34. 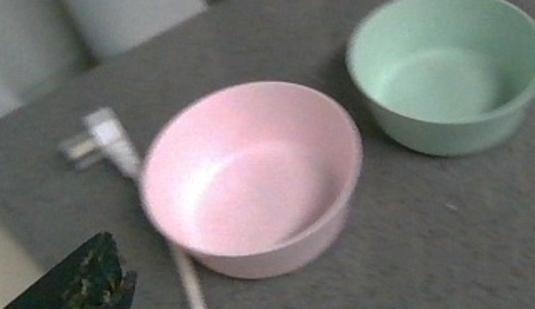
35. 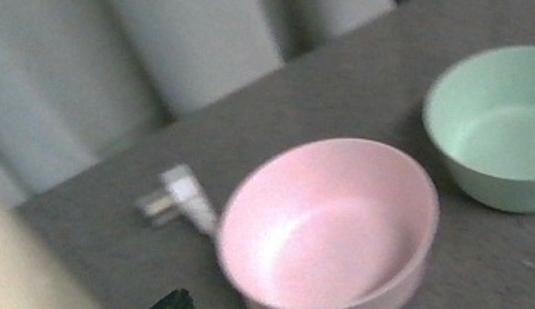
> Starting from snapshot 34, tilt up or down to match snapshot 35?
Up
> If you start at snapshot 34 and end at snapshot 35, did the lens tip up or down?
Up
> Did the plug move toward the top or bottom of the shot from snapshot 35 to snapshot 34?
Top
